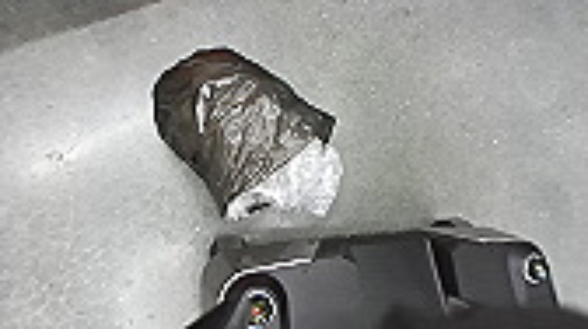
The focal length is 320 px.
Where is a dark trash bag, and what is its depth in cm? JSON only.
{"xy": [236, 120], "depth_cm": 55.3}
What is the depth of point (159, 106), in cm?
63.1
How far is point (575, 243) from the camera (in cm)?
108.6
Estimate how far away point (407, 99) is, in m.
0.944
